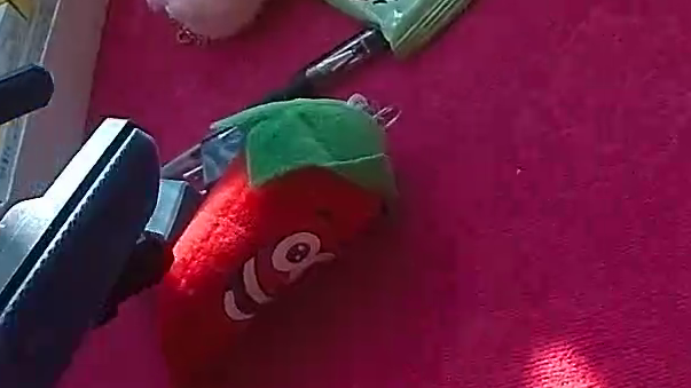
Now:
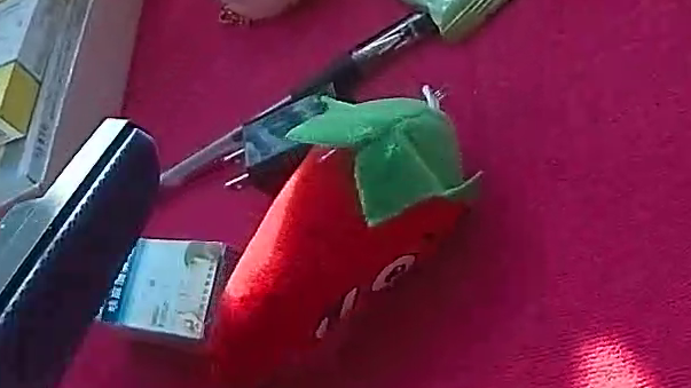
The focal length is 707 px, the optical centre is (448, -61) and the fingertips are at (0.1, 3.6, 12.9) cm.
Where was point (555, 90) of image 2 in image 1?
[505, 104]
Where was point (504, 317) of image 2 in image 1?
[457, 324]
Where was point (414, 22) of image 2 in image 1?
[365, 38]
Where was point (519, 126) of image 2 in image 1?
[469, 140]
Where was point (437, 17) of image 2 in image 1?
[387, 34]
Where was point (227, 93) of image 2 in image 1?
[185, 111]
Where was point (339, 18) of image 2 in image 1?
[293, 37]
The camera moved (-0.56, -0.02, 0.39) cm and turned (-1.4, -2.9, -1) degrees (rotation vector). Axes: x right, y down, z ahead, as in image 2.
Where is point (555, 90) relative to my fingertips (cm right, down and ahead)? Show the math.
Same point in image 1: (505, 104)
Lens distortion: too large to triangulate
Depth ≈ 23.4 cm
Right of the camera = (x - centre x) * depth / focal length = (555 - 448) * 23.4 / 707 = 3.5 cm
Down from the camera = (y - centre y) * depth / focal length = (90 - (-61)) * 23.4 / 707 = 5.0 cm
From the fingertips = (right, down, depth) - fingertips = (3.5, 5.0, 23.4) - (0.1, 3.6, 12.9) = (3.4, 1.4, 10.5) cm
Between the fingers? no
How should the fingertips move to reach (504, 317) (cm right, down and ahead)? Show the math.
Same point in image 1: (457, 324)
Lens distortion: too large to triangulate
Depth ≈ 18.4 cm
Right of the camera ≈ 1.6 cm
Down from the camera ≈ 11.0 cm
From the fingertips = (right, down, depth) - fingertips = (1.6, 11.0, 18.4) - (0.1, 3.6, 12.9) = (1.5, 7.4, 5.5) cm
Between the fingers? no
